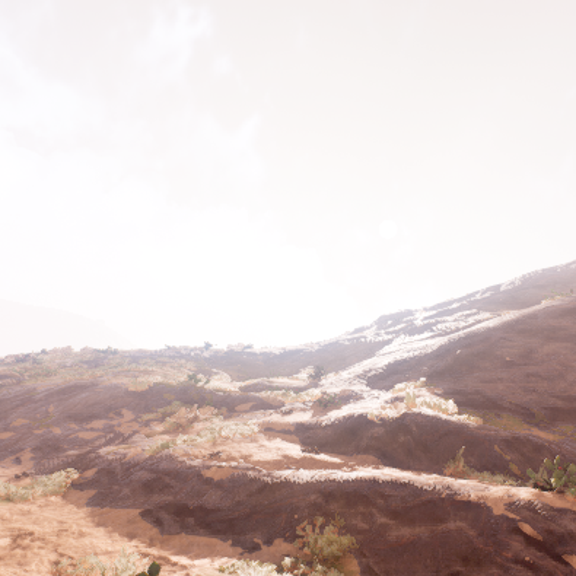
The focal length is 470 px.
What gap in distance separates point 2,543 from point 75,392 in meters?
12.5

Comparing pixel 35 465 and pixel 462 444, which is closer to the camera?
pixel 462 444

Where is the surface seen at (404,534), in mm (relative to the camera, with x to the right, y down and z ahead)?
(1647, 3449, 6238)

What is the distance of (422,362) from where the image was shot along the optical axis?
53.9ft

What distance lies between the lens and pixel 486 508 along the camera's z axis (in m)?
6.27

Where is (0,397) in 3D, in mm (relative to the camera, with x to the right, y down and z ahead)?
(-10919, 4347, 20011)

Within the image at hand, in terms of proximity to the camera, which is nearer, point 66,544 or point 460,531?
point 460,531

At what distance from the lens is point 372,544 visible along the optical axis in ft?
20.5

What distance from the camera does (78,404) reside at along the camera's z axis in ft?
57.2

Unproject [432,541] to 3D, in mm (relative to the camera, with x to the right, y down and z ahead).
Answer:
(1961, 3432, 5972)

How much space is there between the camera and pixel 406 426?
10096 mm

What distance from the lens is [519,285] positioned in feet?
101

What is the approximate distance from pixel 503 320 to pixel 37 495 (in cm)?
1543

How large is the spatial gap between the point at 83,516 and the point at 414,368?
36.4ft

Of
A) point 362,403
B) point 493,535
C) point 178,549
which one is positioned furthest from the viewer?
point 362,403

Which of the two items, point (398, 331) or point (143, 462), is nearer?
point (143, 462)

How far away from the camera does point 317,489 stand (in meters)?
7.70

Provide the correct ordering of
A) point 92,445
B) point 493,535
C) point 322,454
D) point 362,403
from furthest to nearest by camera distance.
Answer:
point 362,403
point 92,445
point 322,454
point 493,535

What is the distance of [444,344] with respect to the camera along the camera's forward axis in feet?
54.7

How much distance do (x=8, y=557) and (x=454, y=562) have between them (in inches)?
223

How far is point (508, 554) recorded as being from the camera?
545 centimetres

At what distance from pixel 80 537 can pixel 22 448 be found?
25.0 ft

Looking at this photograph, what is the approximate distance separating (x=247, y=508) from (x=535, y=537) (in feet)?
14.7
